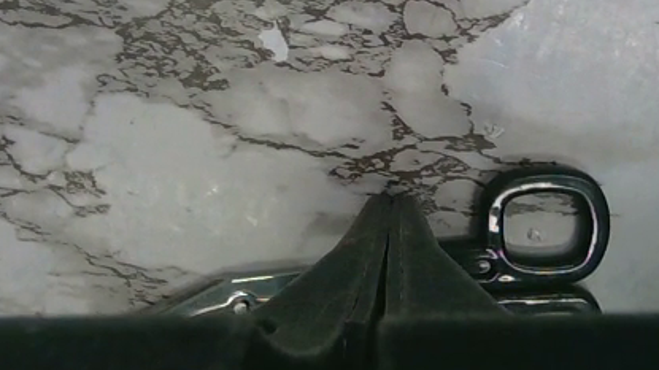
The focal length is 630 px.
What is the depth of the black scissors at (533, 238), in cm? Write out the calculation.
Physical size ≈ 4.1 cm
Opposite edges: (445, 238), (607, 238)
Apparent size = 607 − 445 = 162 px
Depth = focal length × physical size ÷ apparent size = 630 × 4.1 ÷ 162 = 15.9 cm
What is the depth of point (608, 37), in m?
0.148
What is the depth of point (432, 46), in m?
0.145
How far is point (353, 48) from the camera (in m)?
0.144
